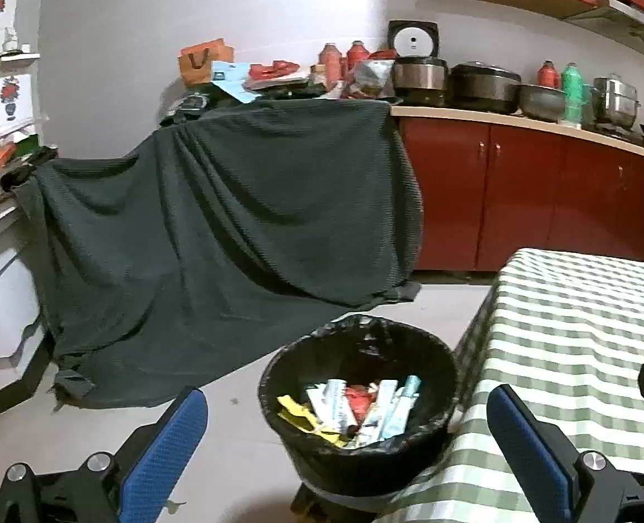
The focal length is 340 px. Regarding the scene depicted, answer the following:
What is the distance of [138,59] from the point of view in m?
1.647

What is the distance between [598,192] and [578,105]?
469mm

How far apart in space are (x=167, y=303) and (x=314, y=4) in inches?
64.33

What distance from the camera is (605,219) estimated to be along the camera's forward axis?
1.168 meters

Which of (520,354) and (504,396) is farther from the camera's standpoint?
(520,354)

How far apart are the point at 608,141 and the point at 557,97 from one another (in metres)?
0.307

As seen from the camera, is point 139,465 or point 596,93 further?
point 596,93

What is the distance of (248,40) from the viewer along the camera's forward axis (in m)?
1.563

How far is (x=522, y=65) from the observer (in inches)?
54.80

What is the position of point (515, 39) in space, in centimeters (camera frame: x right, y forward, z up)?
(99.2, 134.3, 123.7)

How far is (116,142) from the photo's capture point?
1.861 meters

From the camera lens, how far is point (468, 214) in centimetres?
130.4

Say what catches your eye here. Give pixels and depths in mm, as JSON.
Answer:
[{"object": "pale tiled floor", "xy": [235, 426], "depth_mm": 904}, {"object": "green-and-white checked cloth", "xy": [598, 336], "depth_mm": 275}, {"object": "black plastic bag", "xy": [359, 380], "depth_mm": 452}, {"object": "dark green ribbed cloth", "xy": [226, 225], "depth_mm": 1375}]

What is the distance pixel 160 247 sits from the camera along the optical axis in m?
1.318

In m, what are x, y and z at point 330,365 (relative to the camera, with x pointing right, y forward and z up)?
(0.011, 0.450, -0.140)

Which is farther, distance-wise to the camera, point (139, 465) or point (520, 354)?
point (520, 354)

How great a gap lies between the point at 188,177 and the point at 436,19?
1455 millimetres

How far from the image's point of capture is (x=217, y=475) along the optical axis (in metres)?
0.754
